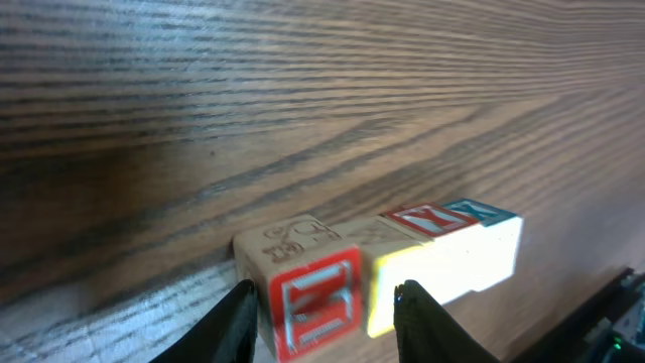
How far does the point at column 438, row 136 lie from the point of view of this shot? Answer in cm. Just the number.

15.1

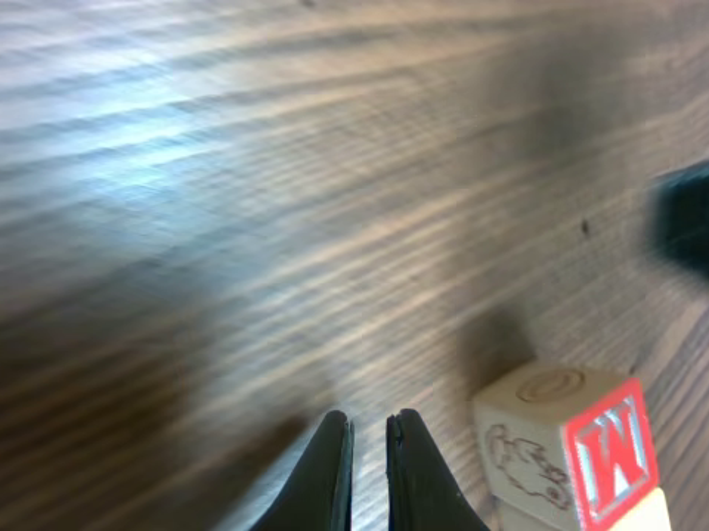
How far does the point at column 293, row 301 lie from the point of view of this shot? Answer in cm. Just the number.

10.7

